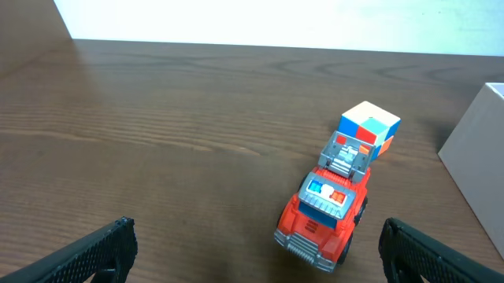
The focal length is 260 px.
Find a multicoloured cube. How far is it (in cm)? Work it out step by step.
Location: (368, 123)
Opposite edges: (341, 116), (391, 141)
Size in pixels = √((391 − 341)² + (141 − 116)²) = 56 px
Physical size ≈ 6.8 cm
Depth = focal length × physical size / size in pixels = 260 × 6.8 / 56 = 31.6 cm
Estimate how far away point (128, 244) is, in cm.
9.1
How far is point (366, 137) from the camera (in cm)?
29.1
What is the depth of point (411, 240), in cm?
7.9
